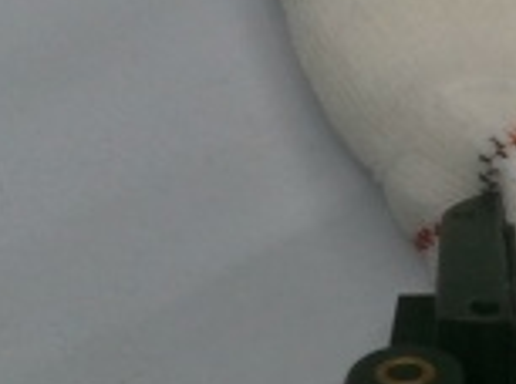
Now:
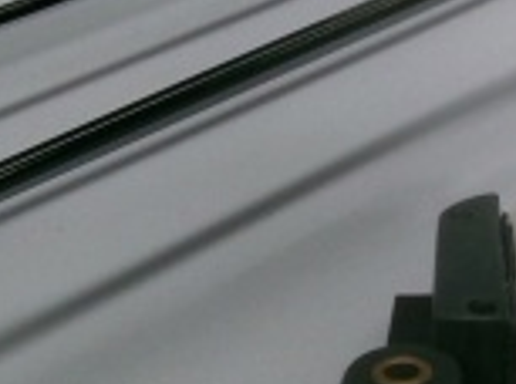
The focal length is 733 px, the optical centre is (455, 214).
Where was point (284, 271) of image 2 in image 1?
out of view
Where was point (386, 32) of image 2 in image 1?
out of view
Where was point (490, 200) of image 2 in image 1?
on the gripper
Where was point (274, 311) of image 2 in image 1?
out of view
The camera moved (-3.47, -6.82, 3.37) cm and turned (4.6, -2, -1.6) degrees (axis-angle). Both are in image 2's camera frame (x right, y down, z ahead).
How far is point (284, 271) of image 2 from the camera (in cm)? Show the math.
Same point in image 1: out of view, so can't triangulate
Estimated depth ≈ 11.2 cm
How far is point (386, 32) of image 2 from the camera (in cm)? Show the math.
Same point in image 1: out of view, so can't triangulate
Estimated depth ≈ 13.4 cm
